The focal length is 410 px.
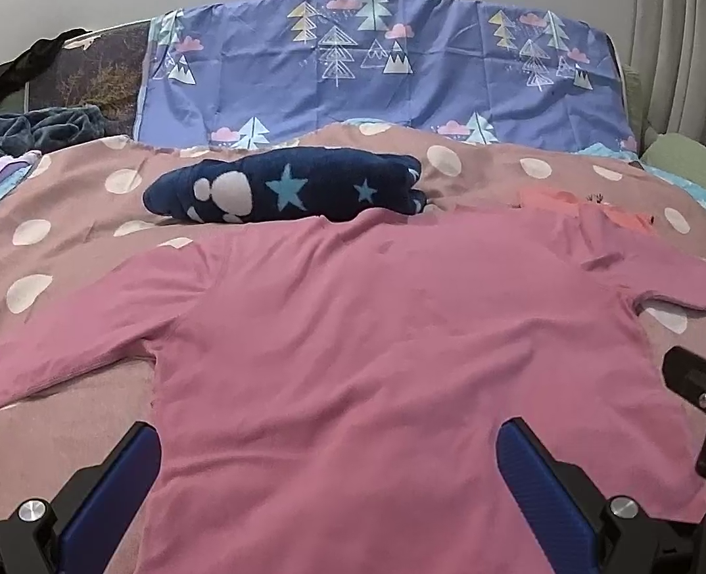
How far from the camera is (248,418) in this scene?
233mm

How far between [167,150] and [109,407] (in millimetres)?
670

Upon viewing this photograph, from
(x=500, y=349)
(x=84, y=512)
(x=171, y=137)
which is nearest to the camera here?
(x=84, y=512)

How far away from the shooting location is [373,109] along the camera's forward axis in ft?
3.252

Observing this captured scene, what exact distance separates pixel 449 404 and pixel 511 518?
3.32 inches

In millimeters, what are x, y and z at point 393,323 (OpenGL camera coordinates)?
(31, -28, -310)

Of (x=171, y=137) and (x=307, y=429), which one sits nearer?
(x=307, y=429)

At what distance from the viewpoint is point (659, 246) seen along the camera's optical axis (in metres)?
0.395

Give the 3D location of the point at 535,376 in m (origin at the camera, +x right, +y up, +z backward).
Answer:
(0.132, -0.062, -0.266)

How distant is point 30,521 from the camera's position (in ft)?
0.167

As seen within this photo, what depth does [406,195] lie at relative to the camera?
18.38 inches

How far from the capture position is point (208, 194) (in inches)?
19.69

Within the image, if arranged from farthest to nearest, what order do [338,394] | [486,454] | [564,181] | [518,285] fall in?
[564,181], [518,285], [338,394], [486,454]

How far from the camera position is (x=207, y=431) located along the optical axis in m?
0.223

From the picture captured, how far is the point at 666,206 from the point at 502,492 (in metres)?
0.792

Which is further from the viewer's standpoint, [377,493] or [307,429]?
[307,429]

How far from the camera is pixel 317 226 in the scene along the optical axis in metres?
0.428

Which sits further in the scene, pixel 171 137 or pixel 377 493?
pixel 171 137

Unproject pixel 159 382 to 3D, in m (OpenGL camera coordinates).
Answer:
(-0.132, -0.065, -0.249)

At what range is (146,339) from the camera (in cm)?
27.9

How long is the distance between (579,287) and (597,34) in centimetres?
121.9

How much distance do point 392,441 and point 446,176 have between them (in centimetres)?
53.7

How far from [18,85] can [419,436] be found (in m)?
1.477
